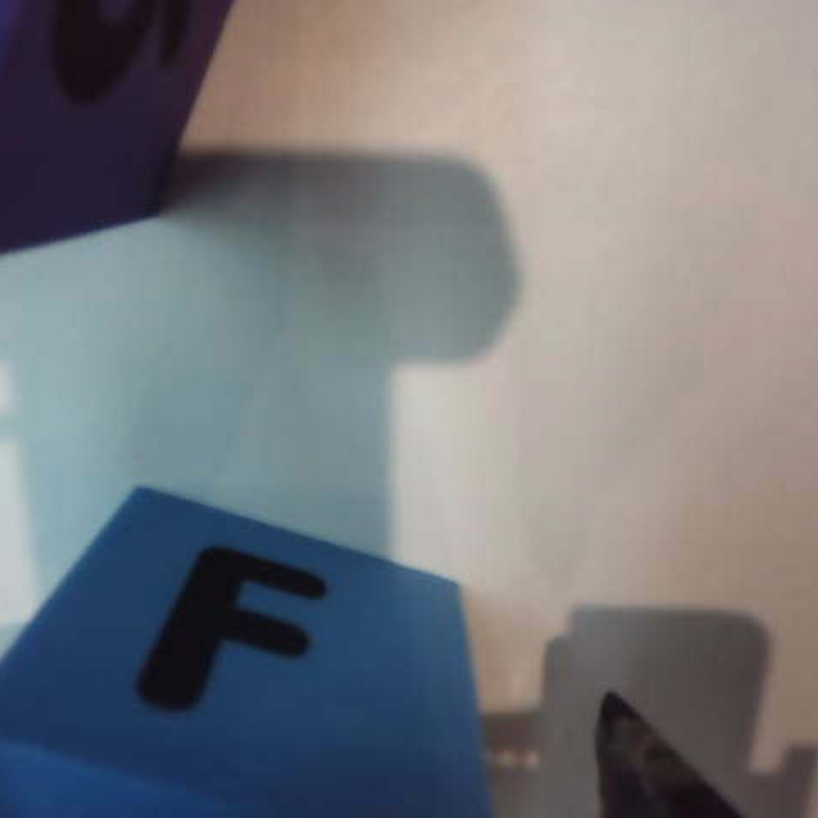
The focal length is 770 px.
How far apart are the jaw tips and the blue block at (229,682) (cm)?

1.7

